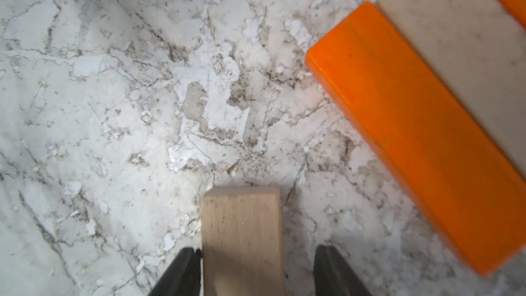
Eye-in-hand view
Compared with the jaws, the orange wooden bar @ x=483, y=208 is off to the right.
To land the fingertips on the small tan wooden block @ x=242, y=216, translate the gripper 3 millimetres to the left, 21 millimetres up and 2 millimetres forward.
